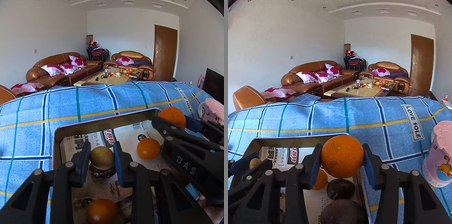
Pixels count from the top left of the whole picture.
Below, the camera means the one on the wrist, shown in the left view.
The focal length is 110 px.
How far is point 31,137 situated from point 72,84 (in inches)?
77.42

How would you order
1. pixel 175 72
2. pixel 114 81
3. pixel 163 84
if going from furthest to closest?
pixel 175 72
pixel 114 81
pixel 163 84

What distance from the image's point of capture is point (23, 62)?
146.3 cm

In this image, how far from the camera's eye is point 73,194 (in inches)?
4.01

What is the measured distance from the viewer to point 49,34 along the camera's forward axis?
1.858 metres

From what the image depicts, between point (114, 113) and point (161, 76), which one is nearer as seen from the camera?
point (114, 113)

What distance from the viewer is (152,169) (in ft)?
0.462

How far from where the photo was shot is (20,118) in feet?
0.571

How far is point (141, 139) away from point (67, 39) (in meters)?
3.607

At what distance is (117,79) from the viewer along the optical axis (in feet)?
4.885

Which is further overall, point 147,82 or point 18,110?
point 147,82

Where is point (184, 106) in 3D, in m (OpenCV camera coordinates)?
(0.216, -0.020, 0.260)

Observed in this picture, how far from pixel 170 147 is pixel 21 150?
0.786ft

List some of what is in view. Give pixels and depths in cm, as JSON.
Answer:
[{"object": "newspaper-lined metal tray", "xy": [104, 122], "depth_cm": 17.9}, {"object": "dark purple fruit", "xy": [102, 172], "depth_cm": 11.3}, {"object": "cluttered coffee table", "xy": [113, 77], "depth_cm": 157.4}, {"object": "small yellow-brown round fruit", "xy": [102, 158], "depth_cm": 9.6}]

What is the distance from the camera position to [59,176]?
2.20 inches

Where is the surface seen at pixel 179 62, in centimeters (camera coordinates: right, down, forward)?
(254.0, -184.0, 303.7)

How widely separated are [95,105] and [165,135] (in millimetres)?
154

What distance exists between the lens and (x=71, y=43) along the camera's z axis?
2737 millimetres
